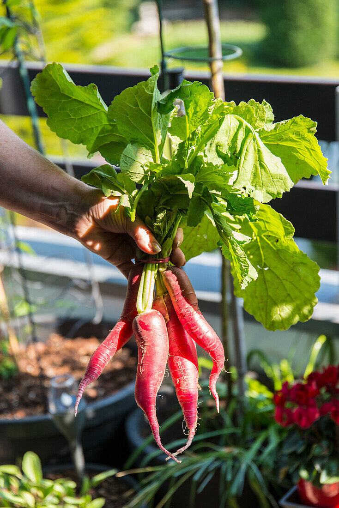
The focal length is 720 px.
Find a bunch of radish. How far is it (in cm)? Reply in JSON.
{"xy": [198, 199], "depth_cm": 73.7}
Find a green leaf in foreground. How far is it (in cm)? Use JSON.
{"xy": [278, 273], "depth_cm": 81.3}
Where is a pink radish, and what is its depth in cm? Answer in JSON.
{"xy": [182, 365], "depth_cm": 81.3}
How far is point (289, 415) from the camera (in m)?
1.197
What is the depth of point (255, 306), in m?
0.838
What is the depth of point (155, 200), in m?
0.762
